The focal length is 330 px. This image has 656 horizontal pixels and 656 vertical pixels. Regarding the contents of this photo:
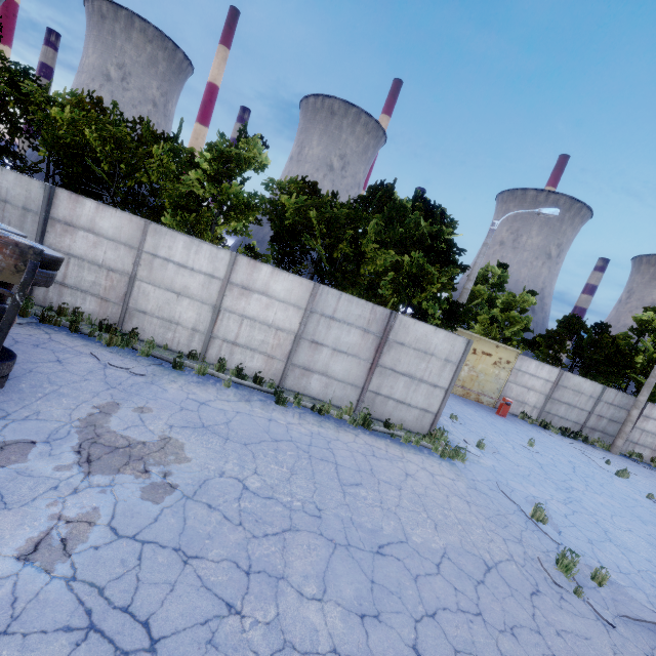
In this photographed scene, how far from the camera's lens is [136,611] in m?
3.53

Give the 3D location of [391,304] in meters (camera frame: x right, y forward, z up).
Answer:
(2.52, 13.12, 0.92)

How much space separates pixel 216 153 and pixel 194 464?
10006 mm

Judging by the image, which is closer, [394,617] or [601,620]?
[394,617]

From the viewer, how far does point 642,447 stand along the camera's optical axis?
70.6 feet

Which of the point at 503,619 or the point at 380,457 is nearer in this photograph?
the point at 503,619

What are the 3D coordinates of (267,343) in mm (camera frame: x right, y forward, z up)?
(-2018, 10852, -526)

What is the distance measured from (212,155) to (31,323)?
7.62 metres

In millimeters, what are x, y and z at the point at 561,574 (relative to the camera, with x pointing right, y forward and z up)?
(4799, 6750, -5073)

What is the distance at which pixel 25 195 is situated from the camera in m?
9.74

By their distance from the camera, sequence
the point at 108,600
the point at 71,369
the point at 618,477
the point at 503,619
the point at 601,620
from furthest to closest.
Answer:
the point at 618,477
the point at 71,369
the point at 601,620
the point at 503,619
the point at 108,600

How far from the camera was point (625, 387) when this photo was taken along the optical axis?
81.6 feet

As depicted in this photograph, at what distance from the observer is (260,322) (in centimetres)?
1073

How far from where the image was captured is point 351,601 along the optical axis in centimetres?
453

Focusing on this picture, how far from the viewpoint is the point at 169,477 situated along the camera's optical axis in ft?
18.1

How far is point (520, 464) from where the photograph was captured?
40.5 ft

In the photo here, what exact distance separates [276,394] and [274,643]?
6.80 meters

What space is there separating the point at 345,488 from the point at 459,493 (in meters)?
3.55

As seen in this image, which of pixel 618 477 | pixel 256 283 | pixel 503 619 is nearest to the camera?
pixel 503 619

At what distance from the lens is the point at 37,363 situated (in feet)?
24.1

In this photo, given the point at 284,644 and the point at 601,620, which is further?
the point at 601,620

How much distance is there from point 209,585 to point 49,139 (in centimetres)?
1384

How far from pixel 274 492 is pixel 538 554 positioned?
19.9 feet
